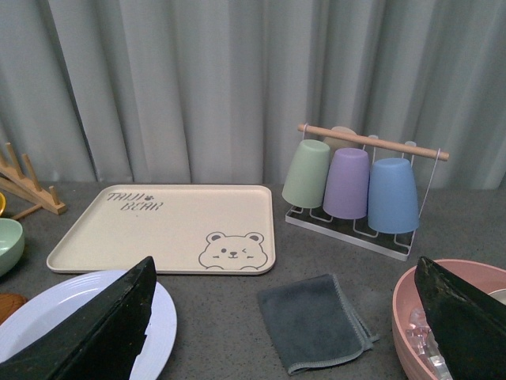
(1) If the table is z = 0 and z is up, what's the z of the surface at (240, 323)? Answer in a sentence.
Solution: The surface at (240, 323) is 0 mm above the table.
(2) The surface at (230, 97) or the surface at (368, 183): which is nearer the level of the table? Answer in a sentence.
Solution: Of the surface at (230, 97) and the surface at (368, 183), the surface at (368, 183) is lower.
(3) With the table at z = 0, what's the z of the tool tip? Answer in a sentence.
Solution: The tool tip's height over the table is 297 mm.
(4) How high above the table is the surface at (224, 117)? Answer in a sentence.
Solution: Relative to the table, the height of the surface at (224, 117) is 167 mm.
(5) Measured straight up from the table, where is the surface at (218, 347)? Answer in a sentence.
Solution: The surface at (218, 347) is 0 mm above the table.
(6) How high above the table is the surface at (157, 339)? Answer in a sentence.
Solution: Relative to the table, the height of the surface at (157, 339) is 25 mm.
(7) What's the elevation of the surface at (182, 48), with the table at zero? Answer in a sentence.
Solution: Measured up from the table, the surface at (182, 48) is at 302 mm.
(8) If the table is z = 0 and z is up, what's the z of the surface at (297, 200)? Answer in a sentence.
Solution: The surface at (297, 200) is 69 mm above the table.
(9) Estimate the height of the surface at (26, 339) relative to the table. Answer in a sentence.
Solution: Measured up from the table, the surface at (26, 339) is at 21 mm.
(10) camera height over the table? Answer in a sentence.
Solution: The camera is 367 mm above the table.
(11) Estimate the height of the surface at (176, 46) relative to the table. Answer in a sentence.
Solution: Measured up from the table, the surface at (176, 46) is at 306 mm.
